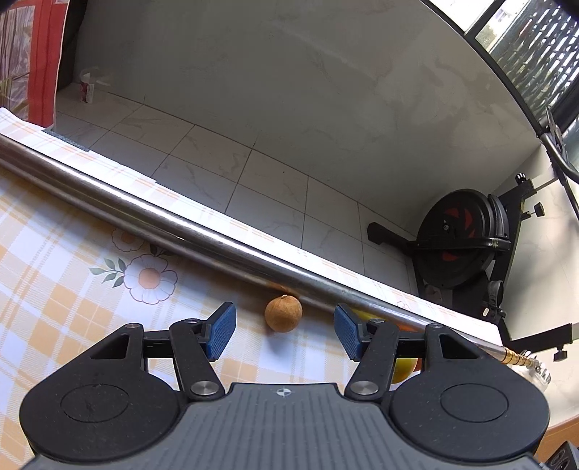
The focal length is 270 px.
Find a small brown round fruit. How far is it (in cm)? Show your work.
Position in the image: (284, 310)
Edge pixels: (266, 322), (301, 305)
Size in pixels = √((301 − 266)² + (322 − 305)²) = 39 px
Real size ≈ 2.8 cm
Distance from the camera = focal length × real size / size in pixels = 270 × 2.8 / 39 = 19.4 cm
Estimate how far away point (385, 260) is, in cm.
119.6
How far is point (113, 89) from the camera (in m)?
0.959
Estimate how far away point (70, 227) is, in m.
0.159
